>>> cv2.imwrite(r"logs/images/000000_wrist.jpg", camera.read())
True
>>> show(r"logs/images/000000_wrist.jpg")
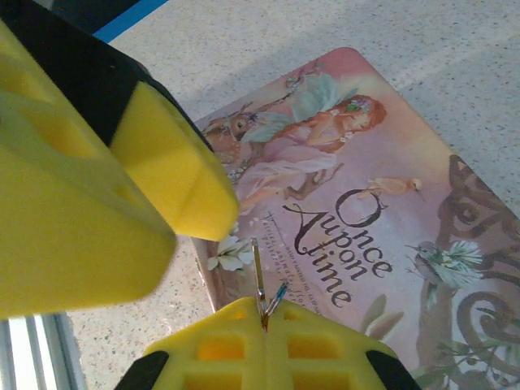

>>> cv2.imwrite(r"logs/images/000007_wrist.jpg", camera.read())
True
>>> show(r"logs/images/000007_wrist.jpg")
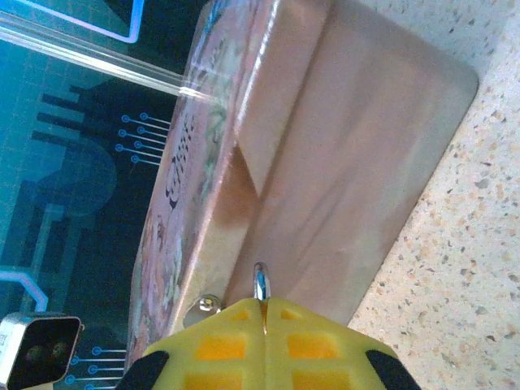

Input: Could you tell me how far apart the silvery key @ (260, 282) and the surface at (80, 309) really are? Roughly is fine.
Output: 72 cm
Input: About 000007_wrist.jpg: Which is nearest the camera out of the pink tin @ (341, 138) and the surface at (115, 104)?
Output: the pink tin @ (341, 138)
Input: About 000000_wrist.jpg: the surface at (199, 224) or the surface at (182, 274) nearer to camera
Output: the surface at (199, 224)
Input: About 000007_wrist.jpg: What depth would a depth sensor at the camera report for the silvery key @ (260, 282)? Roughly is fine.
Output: 10 cm
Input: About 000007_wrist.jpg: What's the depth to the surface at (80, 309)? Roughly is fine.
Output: 67 cm
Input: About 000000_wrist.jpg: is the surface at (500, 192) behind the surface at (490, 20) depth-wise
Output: nope
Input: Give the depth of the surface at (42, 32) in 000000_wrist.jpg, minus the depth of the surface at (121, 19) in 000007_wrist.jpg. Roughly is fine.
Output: -54 cm
